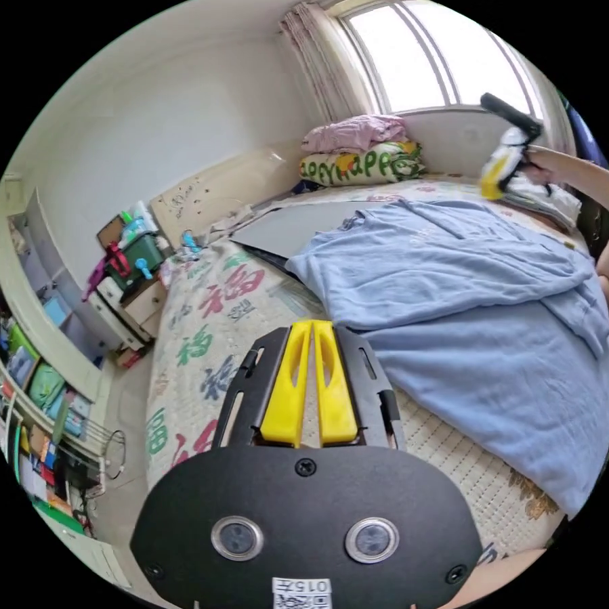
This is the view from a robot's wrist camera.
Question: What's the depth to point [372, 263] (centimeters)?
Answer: 36.8 cm

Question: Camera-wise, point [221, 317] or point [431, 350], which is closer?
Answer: Point [431, 350]

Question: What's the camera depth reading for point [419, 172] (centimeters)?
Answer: 121.6 cm

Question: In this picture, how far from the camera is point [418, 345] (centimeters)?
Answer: 21.3 cm

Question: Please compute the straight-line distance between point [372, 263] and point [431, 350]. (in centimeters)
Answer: 21.8 cm

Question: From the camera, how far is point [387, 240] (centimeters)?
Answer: 42.2 cm

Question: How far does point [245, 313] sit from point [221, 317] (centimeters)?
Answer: 9.0 cm

